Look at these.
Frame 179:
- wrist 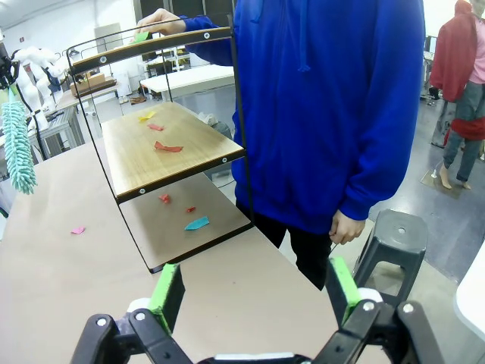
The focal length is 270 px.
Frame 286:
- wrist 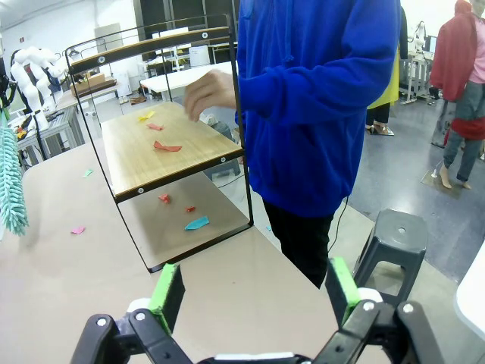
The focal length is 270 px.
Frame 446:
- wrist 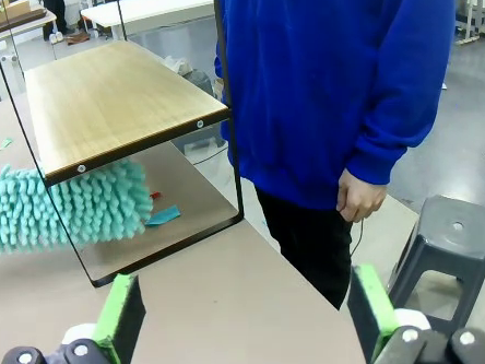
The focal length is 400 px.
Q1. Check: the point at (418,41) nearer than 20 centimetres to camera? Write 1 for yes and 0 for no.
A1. 0

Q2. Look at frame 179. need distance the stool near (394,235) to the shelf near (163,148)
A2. 99.9 centimetres

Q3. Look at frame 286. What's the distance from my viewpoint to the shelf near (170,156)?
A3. 42.1 centimetres

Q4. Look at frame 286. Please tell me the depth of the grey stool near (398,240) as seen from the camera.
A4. 99.8 centimetres

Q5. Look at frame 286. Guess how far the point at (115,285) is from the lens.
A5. 41.1 centimetres

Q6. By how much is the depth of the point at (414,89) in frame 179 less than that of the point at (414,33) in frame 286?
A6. 285.7 centimetres

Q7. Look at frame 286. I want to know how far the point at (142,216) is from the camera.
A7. 56.3 centimetres

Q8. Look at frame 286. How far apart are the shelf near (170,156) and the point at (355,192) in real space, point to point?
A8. 173.8 centimetres

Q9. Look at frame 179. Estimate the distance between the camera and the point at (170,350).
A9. 8.5 centimetres

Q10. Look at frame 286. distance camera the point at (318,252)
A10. 77.8 centimetres

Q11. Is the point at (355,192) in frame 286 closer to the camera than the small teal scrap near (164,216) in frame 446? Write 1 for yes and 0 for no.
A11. 0

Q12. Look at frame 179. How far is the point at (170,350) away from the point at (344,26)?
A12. 44.7 centimetres

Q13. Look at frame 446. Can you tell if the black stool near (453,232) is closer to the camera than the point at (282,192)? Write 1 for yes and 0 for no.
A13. 0

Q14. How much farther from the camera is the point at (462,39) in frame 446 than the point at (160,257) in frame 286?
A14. 310.7 centimetres

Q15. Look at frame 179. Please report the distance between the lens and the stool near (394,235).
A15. 102.2 centimetres

